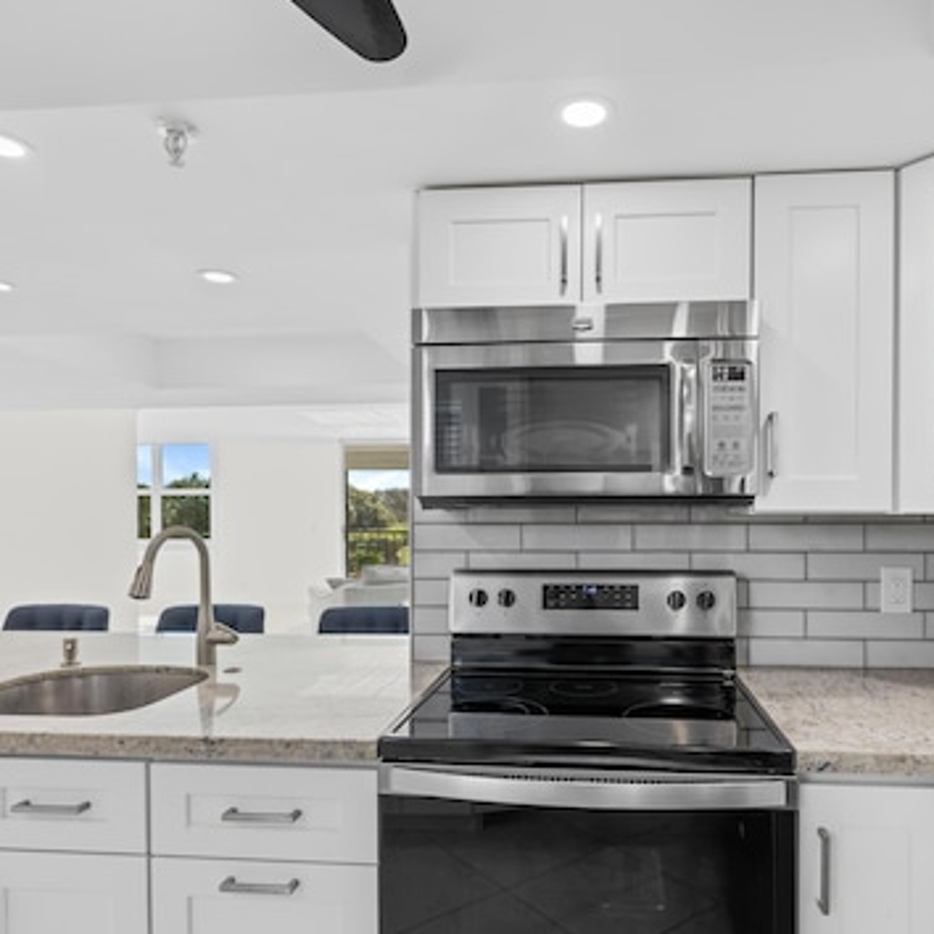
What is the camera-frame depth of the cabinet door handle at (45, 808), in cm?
133.9
